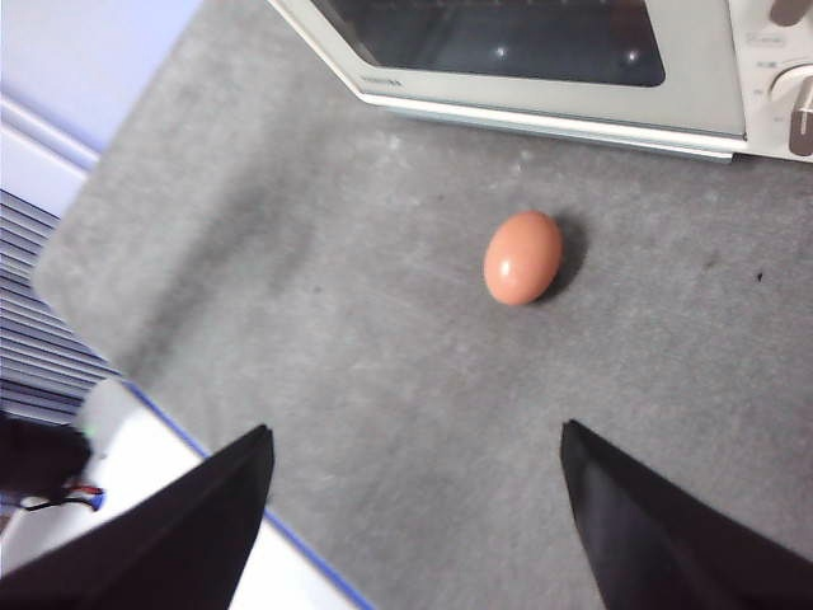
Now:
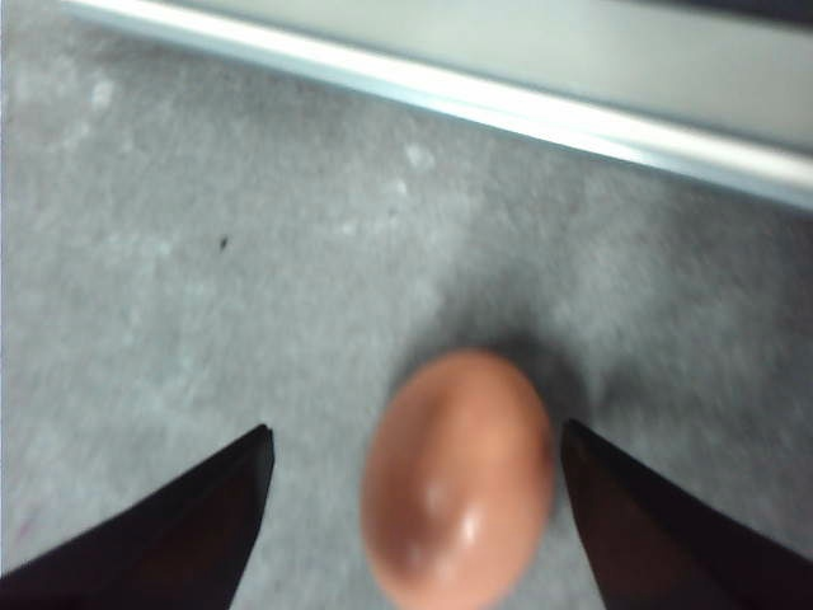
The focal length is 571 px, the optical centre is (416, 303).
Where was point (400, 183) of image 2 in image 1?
[518, 166]
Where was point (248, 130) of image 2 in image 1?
[455, 152]
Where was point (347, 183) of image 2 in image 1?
[495, 168]
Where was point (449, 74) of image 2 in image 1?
[532, 114]
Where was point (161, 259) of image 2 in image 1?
[414, 206]
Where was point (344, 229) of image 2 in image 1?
[492, 186]
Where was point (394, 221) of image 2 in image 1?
[513, 181]
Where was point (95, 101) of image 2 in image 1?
[392, 147]
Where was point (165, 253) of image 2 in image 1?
[416, 203]
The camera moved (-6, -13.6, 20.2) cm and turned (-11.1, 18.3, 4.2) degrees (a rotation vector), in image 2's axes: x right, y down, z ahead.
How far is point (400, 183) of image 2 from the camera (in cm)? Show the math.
Match in image 1: (518, 166)
Lens distortion: small
Corrected for the turn = (518, 166) rotated by (11.1, -18.3, -4.2) degrees = (319, 41)
Disparity in y = 41 - 183 = -142 px
Pixels from centre = 41 - 303 = -262 px
Depth = (focal length * move down - pixels from centre * move ahead) / disparity = (571 * (-13.6) - (-262) * 20.2) / (-142) = (-7765.6 - (-5292.4)) / (-142) = -2473.2 / (-142) = 17.4 cm
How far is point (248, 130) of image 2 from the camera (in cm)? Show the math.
Match in image 1: (455, 152)
Lens distortion: small
Corrected for the turn = (455, 152) rotated by (11.1, -18.3, -4.2) degrees = (248, 21)
Disparity in y = 21 - 130 = -109 px
Pixels from centre = 21 - 303 = -282 px
Depth = (focal length * move down - pixels from centre * move ahead) / disparity = (571 * (-13.6) - (-282) * 20.2) / (-109) = (-7765.6 - (-5696.4)) / (-109) = -2069.2 / (-109) = 19.0 cm
